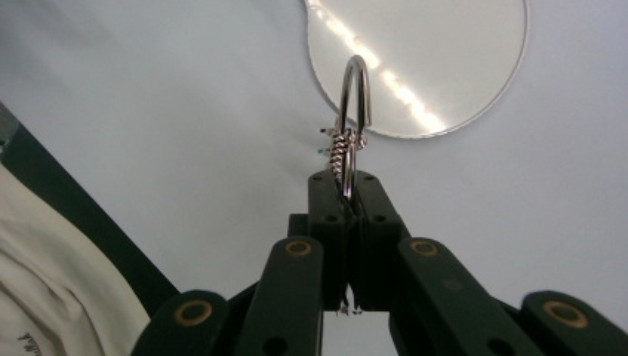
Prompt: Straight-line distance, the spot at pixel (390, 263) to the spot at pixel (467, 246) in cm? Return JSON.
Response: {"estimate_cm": 23.5}

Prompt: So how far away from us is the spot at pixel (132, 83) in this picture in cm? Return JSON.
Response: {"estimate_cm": 29.0}

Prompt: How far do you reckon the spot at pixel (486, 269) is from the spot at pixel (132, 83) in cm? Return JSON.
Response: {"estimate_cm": 35.7}

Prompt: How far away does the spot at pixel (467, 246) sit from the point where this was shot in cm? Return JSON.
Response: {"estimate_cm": 28.1}

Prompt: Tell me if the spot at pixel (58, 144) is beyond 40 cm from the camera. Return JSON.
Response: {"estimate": false}

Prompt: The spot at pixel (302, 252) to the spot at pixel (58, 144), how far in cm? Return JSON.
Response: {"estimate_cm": 33.9}

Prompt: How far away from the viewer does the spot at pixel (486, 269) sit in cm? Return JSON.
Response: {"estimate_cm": 28.2}

